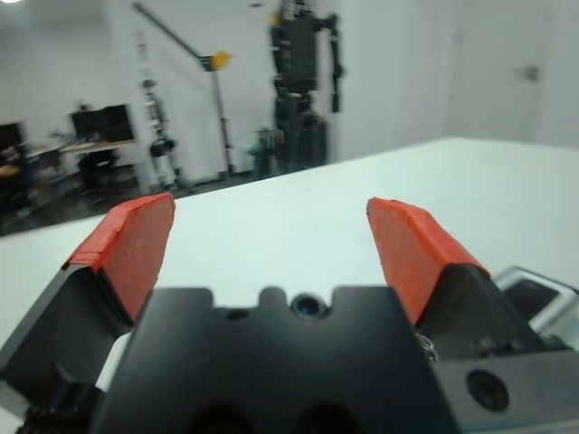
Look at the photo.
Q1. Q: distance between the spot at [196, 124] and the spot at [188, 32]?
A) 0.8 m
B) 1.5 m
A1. A

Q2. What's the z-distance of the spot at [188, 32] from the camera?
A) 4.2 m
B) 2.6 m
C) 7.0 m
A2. B

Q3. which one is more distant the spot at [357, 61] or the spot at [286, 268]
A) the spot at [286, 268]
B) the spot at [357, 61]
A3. B

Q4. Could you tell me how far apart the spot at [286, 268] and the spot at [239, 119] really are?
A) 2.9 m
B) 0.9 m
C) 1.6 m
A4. A

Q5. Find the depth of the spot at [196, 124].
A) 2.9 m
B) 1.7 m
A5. A

